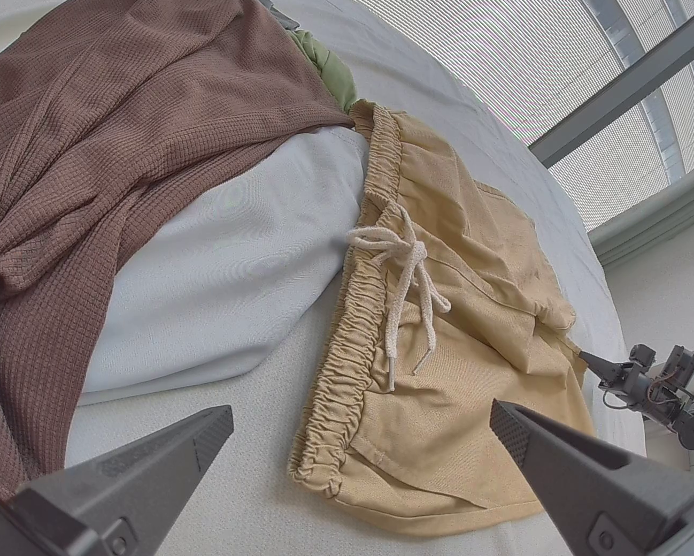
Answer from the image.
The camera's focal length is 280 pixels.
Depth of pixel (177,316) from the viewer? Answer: 10.8 centimeters
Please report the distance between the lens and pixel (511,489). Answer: 19.6 centimeters
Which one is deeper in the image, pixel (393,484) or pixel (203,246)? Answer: Pixel (393,484)
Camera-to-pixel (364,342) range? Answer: 16.5 centimeters
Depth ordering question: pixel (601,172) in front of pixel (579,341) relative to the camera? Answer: No
